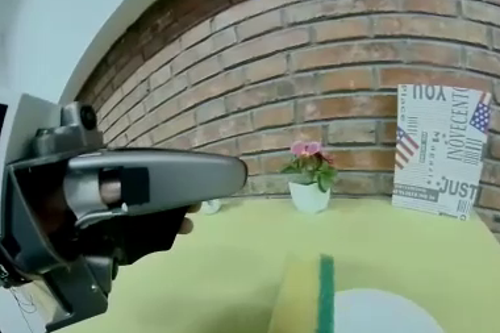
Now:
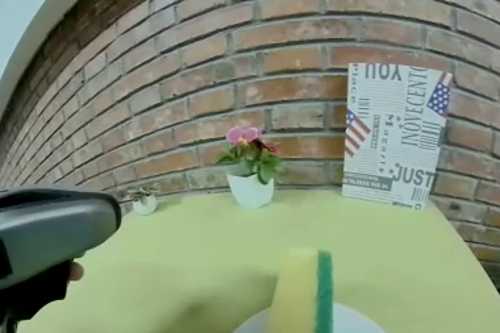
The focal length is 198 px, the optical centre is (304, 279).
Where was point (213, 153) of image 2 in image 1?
[275, 162]
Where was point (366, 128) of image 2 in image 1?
[415, 144]
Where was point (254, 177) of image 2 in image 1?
[314, 185]
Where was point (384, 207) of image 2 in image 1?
[431, 217]
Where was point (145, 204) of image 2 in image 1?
[210, 205]
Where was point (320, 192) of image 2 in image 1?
[372, 201]
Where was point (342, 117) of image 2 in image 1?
[393, 133]
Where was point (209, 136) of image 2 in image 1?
[271, 147]
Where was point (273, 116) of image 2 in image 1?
[329, 131]
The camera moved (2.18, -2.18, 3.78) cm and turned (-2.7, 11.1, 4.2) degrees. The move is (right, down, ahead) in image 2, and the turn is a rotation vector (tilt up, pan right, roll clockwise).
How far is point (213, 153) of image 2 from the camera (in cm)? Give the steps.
Match in image 1: (275, 162)
Lens distortion: too large to triangulate
Depth ~ 40.0 cm
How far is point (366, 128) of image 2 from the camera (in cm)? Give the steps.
Match in image 1: (415, 144)
Lens distortion: too large to triangulate
Depth ~ 29.4 cm
